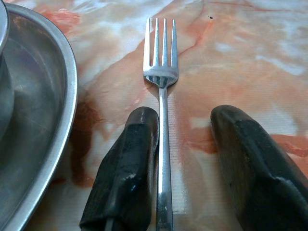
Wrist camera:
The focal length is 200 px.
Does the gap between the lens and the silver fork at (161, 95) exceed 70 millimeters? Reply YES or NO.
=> YES
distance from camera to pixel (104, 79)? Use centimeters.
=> about 12.7 centimeters
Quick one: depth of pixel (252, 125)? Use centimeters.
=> about 7.4 centimeters
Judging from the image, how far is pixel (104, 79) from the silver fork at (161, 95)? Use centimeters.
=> about 4.1 centimeters
